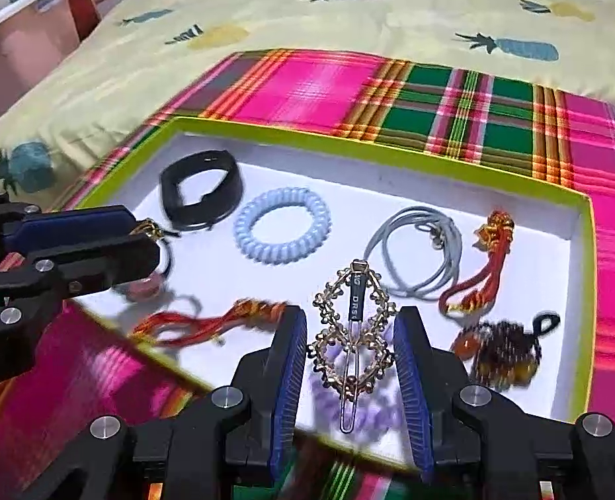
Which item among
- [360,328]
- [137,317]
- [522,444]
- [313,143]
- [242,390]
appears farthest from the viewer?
[313,143]

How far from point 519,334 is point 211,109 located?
0.998 feet

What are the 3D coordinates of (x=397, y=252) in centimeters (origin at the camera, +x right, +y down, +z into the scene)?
(4.7, 0.1, 21.0)

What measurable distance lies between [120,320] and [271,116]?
0.20m

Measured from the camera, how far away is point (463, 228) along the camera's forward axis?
0.700ft

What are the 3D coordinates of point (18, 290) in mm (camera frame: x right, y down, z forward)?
(-91, 15, 103)

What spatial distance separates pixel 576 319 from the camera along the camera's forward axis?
0.15 metres

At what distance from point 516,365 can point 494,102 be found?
0.757 ft

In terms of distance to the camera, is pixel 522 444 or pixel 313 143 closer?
pixel 522 444

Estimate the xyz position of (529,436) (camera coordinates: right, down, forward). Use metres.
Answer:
(0.041, 0.037, 0.064)

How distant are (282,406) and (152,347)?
0.13 m

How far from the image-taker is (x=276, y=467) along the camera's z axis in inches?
2.85

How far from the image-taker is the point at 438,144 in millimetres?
267

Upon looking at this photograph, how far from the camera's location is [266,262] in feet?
0.71

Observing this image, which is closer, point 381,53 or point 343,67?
point 343,67

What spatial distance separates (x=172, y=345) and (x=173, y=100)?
271 millimetres

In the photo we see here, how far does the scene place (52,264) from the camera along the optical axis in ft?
0.39

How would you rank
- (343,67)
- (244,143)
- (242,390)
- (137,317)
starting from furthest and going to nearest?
(343,67) → (244,143) → (137,317) → (242,390)

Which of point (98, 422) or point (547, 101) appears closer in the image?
point (98, 422)

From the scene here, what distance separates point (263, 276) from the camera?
21.5cm

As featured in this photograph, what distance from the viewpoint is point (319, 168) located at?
0.25 m

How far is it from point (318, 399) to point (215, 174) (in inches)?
6.81

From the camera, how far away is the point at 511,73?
0.46 meters
